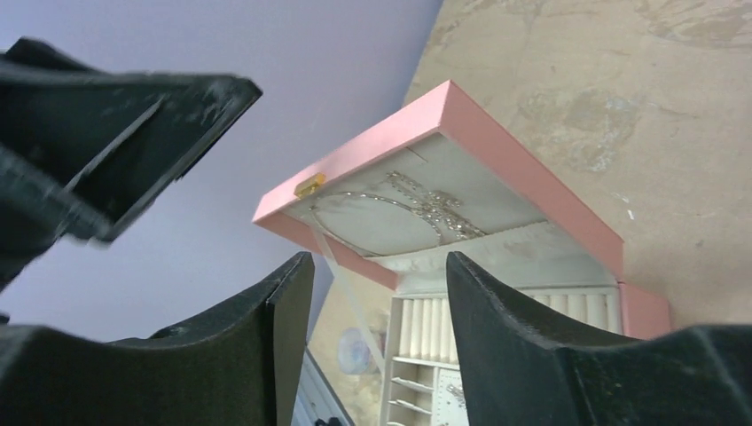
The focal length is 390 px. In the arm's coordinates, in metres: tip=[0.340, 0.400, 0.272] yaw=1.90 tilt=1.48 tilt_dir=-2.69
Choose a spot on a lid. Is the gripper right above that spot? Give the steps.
Lid: pixel (523, 169)
Going straight down, the gripper lands at: (649, 343)
Offset right in the image ≈ 0.030 m (as if seen from straight overhead; perspective puts the point's pixel left of the landing spot)
Offset up in the image ≈ 0.057 m
Image right, in the arm's axes = (cos(yaw), sin(yaw)) = (cos(1.90), sin(1.90)) = (-0.323, 0.946)
Image up, in the arm's axes = (-sin(yaw), cos(yaw)) = (-0.946, -0.323)
Move = offset right * image right + offset up * image up = 0.030 * (-0.323, 0.946) + 0.057 * (-0.946, -0.323) = (-0.064, 0.010) m
Goal = tip + move = (0.340, 0.400) + (-0.064, 0.010) = (0.276, 0.410) m
Distance to move = sqrt((-0.064)^2 + 0.010^2) = 0.065 m
Lined up (within 0.02 m)? 0.065 >= 0.02, so no
